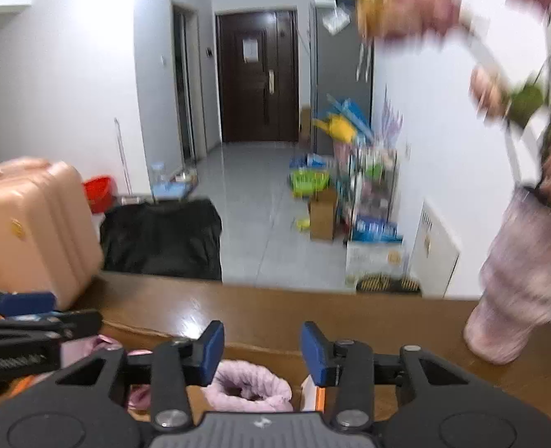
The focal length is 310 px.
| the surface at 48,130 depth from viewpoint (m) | 2.38 |
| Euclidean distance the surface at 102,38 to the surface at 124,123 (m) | 0.84 |
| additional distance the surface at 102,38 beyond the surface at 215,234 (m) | 0.90 |
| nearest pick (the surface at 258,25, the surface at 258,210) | surface at 258,210 |
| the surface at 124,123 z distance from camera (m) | 2.34 |
